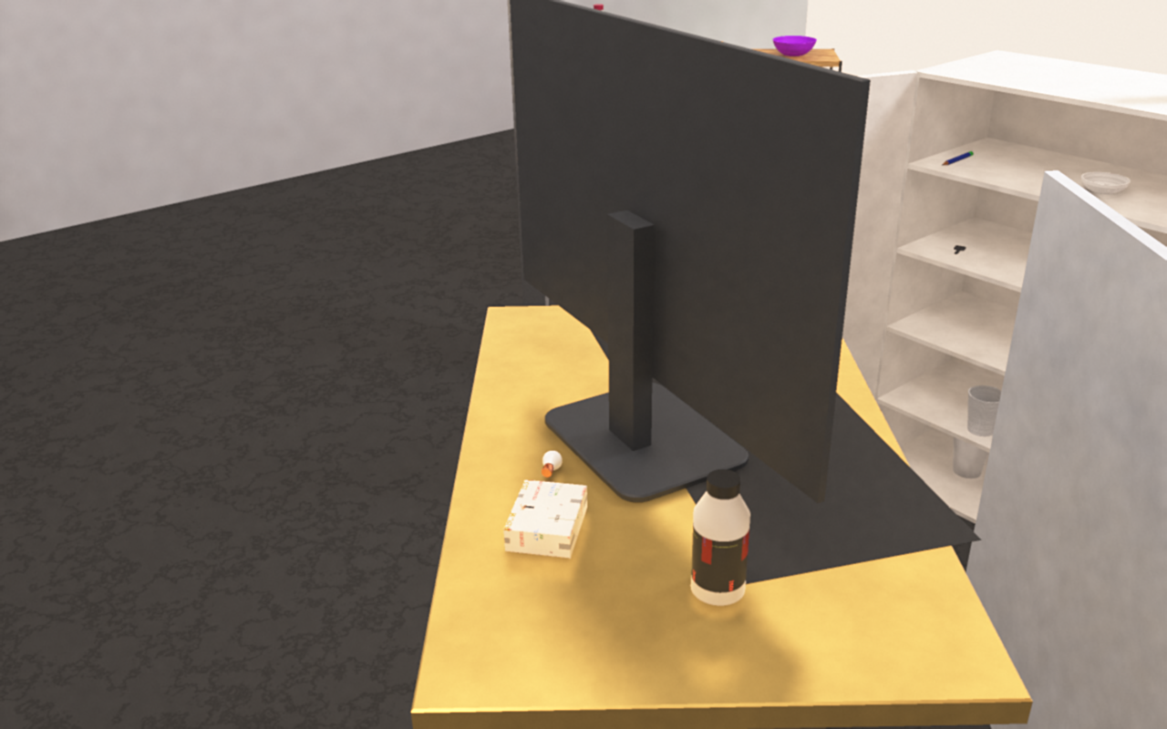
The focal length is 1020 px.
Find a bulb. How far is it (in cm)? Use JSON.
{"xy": [551, 463], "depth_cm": 114.1}
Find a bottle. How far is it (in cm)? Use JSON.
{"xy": [720, 540], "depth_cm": 91.5}
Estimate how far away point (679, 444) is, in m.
1.18
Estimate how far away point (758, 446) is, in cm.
98.7
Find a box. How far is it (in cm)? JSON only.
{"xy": [546, 518], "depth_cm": 102.8}
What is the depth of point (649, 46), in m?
0.99
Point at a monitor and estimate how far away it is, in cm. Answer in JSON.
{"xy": [688, 241], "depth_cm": 100.8}
